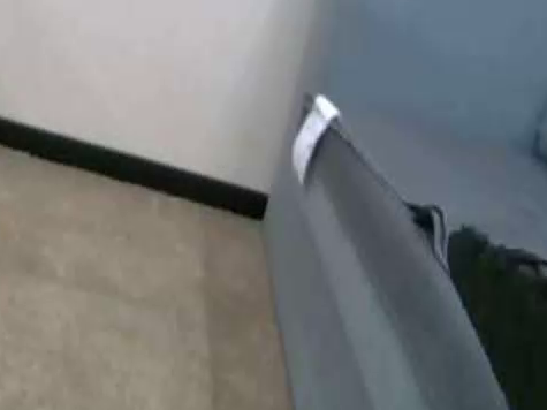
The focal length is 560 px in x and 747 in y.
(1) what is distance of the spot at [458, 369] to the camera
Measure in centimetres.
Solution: about 45.1 cm
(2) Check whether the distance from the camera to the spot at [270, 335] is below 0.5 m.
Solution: no
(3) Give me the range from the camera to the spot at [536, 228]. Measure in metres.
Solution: about 0.657 m
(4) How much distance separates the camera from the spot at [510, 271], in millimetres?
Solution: about 114 mm
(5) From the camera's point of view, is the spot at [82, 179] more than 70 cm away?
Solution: yes
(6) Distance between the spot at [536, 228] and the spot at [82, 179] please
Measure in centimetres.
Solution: about 81.1 cm
